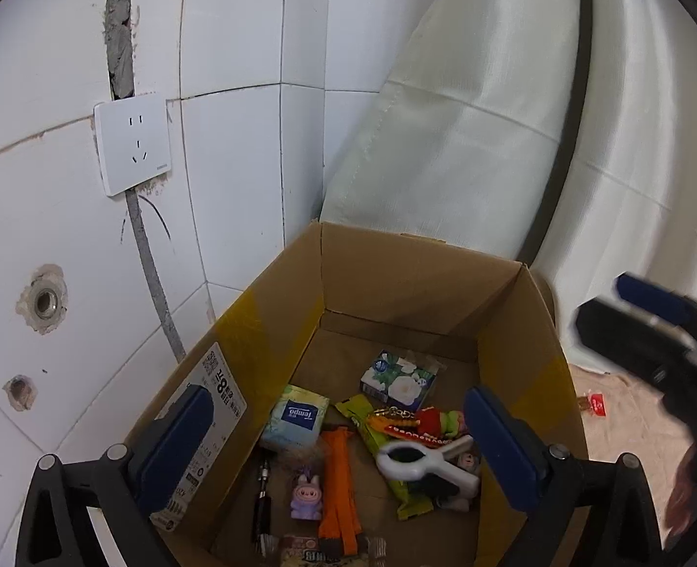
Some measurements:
The estimated depth of pixel [530, 191] from the camera is 29.8 centimeters.
The Euclidean distance from pixel [351, 225] to pixel [561, 277] measures 27.6 centimeters.
Pixel [445, 339] lies at roughly 35.8 centimeters from the camera.
The range from the camera to pixel [561, 277] is 31.6 centimeters.
The picture puts pixel [466, 171] at a depth of 28.8 centimeters.
The distance separating pixel [466, 171] and pixel [311, 345] is roughly 27.1 centimeters.
